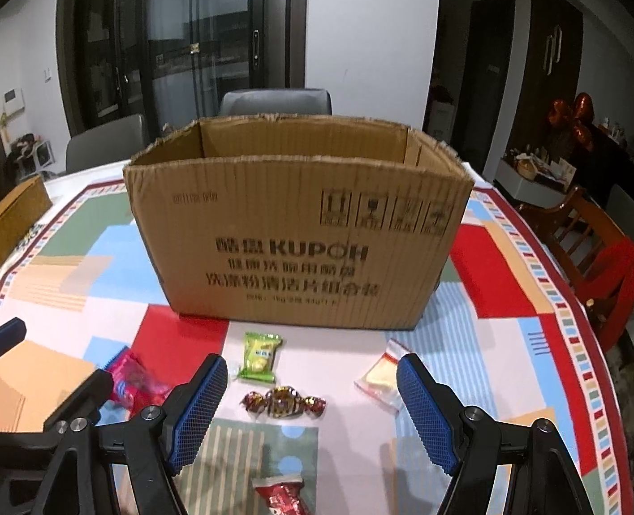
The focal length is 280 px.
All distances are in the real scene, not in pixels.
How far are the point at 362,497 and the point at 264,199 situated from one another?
0.684 ft

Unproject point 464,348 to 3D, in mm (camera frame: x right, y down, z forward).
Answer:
(143, 84, 229)

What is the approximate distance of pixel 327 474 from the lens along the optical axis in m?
0.148

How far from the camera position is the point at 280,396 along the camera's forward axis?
0.175 m

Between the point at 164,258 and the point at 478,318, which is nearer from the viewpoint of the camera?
the point at 164,258

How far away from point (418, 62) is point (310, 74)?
1.689 feet

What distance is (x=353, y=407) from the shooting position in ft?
0.618

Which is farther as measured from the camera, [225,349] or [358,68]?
[358,68]

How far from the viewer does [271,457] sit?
15.6 centimetres

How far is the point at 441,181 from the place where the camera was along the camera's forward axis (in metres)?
0.144

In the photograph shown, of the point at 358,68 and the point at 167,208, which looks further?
the point at 358,68

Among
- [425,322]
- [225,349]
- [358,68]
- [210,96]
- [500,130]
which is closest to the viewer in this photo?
[225,349]

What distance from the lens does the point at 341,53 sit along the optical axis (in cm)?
100.6

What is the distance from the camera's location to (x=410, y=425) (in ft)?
0.576

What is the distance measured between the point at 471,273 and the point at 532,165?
7.001 ft

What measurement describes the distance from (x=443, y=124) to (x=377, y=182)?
3540 millimetres

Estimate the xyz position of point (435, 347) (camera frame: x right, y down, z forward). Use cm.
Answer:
(11.1, 8.1, 23.0)

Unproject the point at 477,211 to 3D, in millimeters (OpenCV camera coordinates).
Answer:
(287, -87, 432)

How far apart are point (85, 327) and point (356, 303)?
0.955 feet

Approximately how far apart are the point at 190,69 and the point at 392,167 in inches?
61.55

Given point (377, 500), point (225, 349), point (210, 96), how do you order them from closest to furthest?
point (377, 500)
point (225, 349)
point (210, 96)

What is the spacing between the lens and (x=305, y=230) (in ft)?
0.561

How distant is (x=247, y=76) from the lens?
3.888 ft
